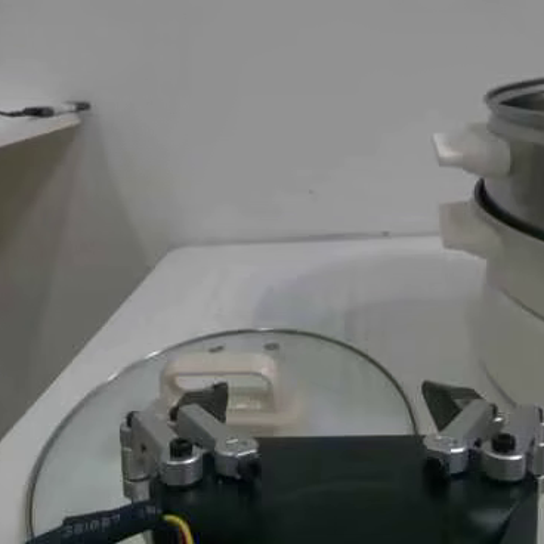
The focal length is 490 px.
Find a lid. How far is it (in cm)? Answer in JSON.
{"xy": [283, 392], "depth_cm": 36.1}
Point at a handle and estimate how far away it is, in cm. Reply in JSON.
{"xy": [472, 150], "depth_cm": 32.1}
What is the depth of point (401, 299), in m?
0.54
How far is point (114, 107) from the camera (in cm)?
67.1
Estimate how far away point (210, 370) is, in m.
0.34
